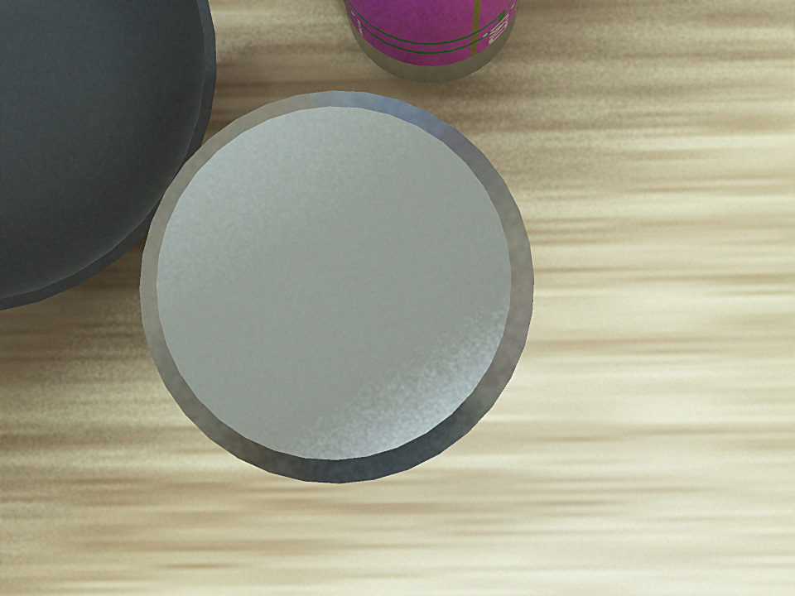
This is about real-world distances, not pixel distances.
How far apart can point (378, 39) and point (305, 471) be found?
0.145m

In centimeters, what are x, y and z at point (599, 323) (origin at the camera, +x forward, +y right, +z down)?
(28.1, 5.7, 0.7)

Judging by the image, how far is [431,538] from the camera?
0.277 m

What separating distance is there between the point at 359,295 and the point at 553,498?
13.7 centimetres

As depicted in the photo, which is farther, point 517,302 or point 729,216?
point 729,216

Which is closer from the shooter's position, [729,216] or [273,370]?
[273,370]

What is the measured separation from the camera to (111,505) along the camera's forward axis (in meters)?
0.282

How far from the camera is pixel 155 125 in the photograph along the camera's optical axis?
285 mm

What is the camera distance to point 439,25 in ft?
0.811

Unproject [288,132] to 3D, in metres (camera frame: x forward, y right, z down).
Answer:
(0.166, -0.018, -0.027)

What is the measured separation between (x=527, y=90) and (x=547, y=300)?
6.2 cm

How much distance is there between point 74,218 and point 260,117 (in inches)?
5.36

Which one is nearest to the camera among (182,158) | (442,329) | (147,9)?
(442,329)

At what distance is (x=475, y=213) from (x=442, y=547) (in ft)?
0.462

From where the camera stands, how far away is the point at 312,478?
0.162 metres

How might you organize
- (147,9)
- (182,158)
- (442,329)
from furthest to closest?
1. (147,9)
2. (182,158)
3. (442,329)

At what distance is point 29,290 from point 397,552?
12.1cm

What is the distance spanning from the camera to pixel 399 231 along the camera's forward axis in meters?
0.163

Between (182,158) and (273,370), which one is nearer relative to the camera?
(273,370)

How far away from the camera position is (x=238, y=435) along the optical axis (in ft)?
0.528

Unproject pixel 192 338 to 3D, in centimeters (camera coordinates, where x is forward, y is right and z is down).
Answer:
(16.3, -3.3, 0.7)

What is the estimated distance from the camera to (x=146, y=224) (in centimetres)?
25.6

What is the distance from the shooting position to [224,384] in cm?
16.1
